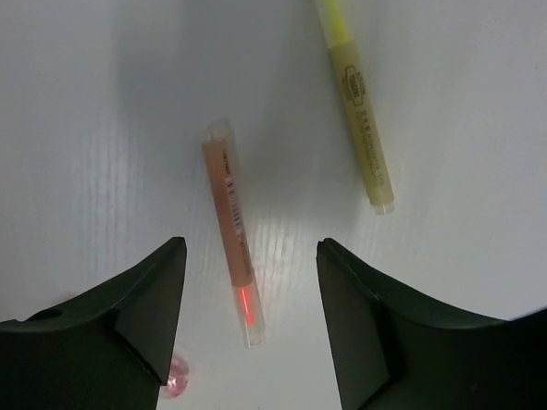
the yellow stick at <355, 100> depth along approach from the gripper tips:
0.054 metres
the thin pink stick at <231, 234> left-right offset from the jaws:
0.010 metres to the left
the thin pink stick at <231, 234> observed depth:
0.181 metres
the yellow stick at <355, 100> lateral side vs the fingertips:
Right
